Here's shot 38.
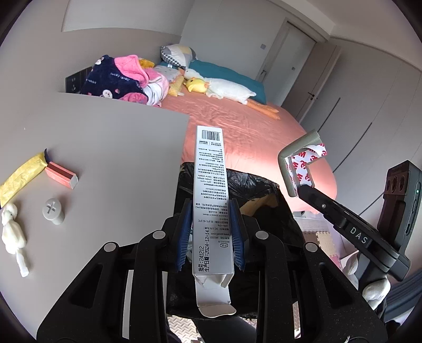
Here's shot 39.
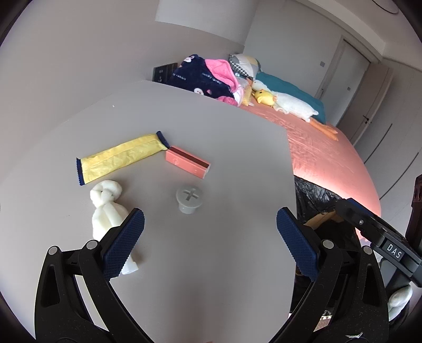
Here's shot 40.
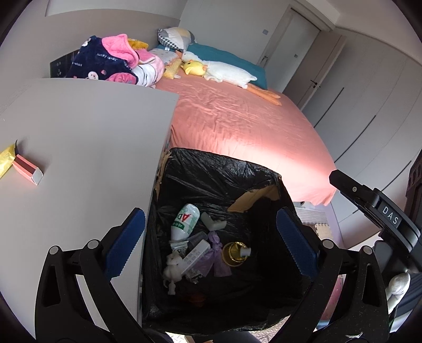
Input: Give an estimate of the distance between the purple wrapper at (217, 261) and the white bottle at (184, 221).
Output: 15 centimeters
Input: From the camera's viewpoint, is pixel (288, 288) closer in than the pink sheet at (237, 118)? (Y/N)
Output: Y
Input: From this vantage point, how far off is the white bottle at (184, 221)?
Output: 44 centimeters
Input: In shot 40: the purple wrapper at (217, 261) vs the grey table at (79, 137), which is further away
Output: the purple wrapper
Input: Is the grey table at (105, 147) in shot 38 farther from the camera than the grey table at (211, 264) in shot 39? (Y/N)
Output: Y
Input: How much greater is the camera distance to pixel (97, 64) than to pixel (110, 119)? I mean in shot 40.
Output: 12 centimeters
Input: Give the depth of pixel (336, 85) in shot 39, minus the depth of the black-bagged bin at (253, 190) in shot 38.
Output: 229 centimeters
